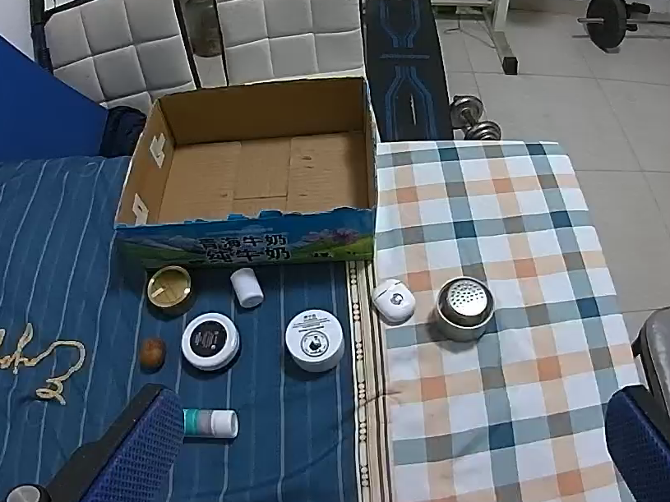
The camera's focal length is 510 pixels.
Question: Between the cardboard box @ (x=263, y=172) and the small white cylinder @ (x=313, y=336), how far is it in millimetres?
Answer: roughly 292mm

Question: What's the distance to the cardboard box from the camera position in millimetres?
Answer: The camera is 739mm from the cardboard box.

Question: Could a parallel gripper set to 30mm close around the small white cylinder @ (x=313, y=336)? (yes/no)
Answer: no

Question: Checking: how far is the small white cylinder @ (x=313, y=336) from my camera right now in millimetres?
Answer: About 566mm.

